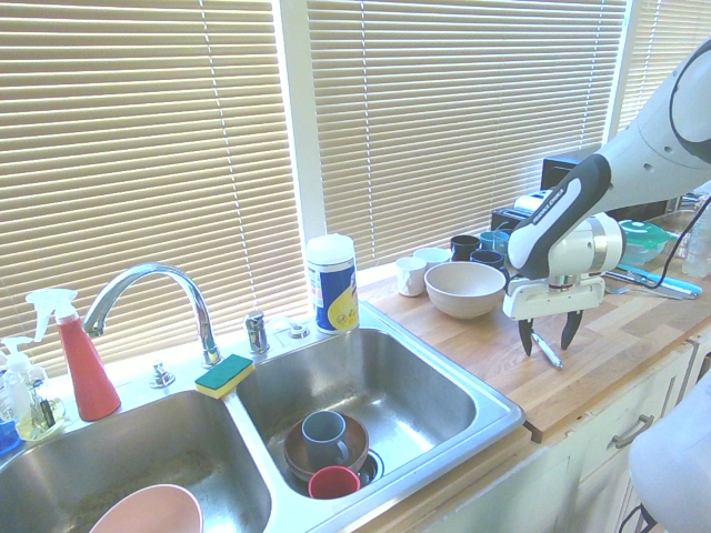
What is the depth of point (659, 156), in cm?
48.2
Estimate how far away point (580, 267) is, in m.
0.689
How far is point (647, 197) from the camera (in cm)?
52.7
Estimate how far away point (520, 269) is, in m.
0.704
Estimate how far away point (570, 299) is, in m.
0.849
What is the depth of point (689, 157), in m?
0.459
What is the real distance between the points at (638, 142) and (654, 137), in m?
0.027
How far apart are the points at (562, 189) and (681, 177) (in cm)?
13.5
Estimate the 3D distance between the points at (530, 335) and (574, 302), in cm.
10.6
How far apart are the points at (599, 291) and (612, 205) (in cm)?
35.7
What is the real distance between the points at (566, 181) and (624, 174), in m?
0.079
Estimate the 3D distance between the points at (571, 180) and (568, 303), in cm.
35.5
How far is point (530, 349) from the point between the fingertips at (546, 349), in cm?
4.7
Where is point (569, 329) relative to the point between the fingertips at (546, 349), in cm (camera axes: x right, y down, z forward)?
3.8, -4.5, -2.1
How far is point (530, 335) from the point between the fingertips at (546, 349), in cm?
6.8
